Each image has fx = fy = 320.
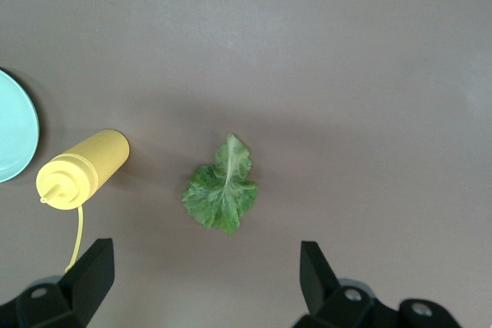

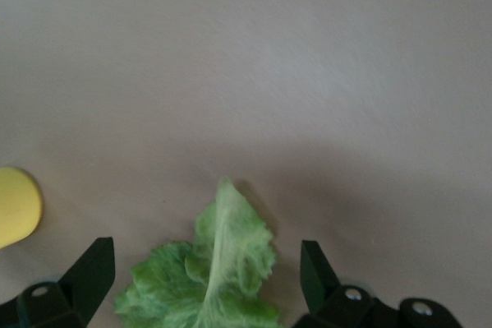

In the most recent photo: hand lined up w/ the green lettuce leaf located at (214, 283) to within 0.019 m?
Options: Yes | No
No
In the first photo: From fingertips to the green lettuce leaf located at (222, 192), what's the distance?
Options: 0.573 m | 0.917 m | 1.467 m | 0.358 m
0.358 m
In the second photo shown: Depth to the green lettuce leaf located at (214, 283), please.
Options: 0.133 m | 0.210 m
0.210 m
